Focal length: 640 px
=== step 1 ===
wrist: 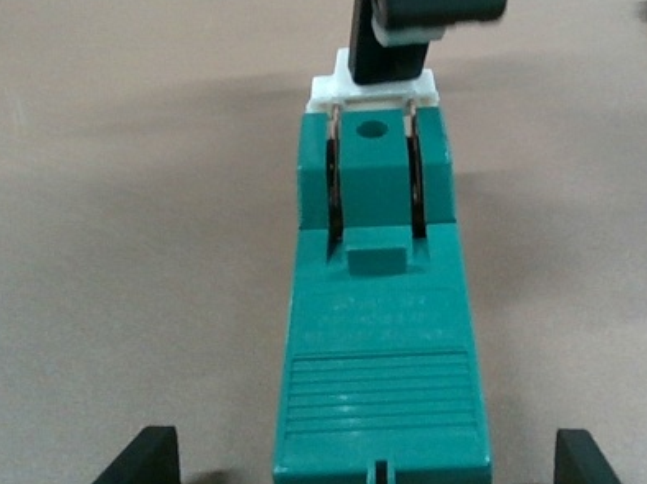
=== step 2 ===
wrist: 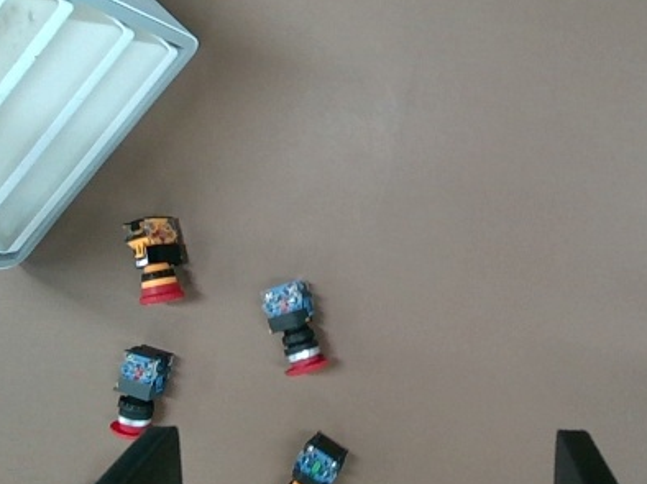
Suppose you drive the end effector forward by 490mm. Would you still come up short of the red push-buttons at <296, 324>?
No
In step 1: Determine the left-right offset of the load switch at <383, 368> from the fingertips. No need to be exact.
5mm right
